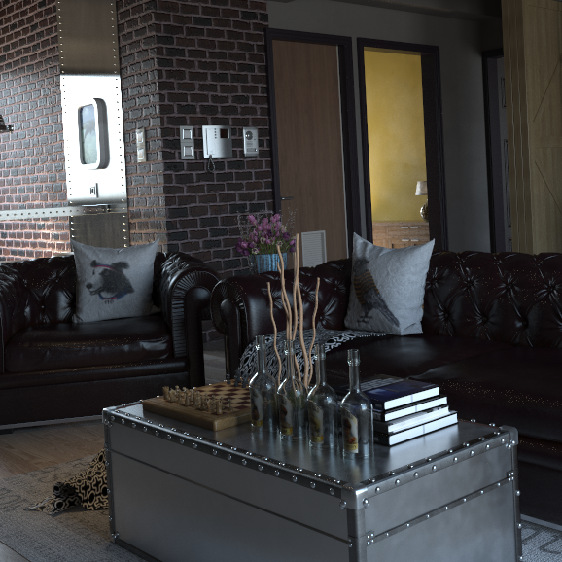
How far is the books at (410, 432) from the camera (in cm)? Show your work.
Endpoints: (374, 442), (457, 420)
Actual size ≈ 25.8 cm
Size in pixels = sqrt((457 - 374)^2 + (442 - 420)^2) = 86 px
Focal length ≈ 860 px
Distance = focal length * actual size / size in pixels = 860 * 25.8 / 86 = 258.0 cm
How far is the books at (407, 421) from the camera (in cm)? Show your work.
Endpoints: (373, 427), (451, 413)
Actual size ≈ 23.8 cm
Size in pixels = sqrt((451 - 373)^2 + (427 - 413)^2) = 79 px
Distance = focal length * actual size / size in pixels = 860 * 23.8 / 79 = 259.1 cm
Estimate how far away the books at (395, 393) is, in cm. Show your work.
Endpoints: (370, 401), (436, 385)
Actual size ≈ 20.2 cm
Size in pixels = sqrt((436 - 370)^2 + (401 - 385)^2) = 68 px
Distance = focal length * actual size / size in pixels = 860 * 20.2 / 68 = 255.5 cm
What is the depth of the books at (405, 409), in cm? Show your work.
Endpoints: (373, 415), (446, 404)
Actual size ≈ 22.1 cm
Size in pixels = sqrt((446 - 373)^2 + (415 - 404)^2) = 74 px
Distance = focal length * actual size / size in pixels = 860 * 22.1 / 74 = 256.8 cm
